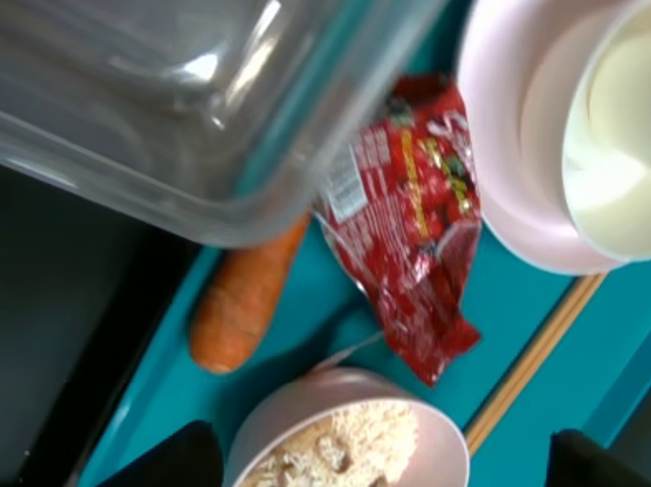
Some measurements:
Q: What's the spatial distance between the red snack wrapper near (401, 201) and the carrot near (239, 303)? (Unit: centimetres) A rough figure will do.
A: 8 cm.
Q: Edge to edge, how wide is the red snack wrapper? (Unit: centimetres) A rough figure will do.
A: 6 cm.
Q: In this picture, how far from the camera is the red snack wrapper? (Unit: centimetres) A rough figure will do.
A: 23 cm.
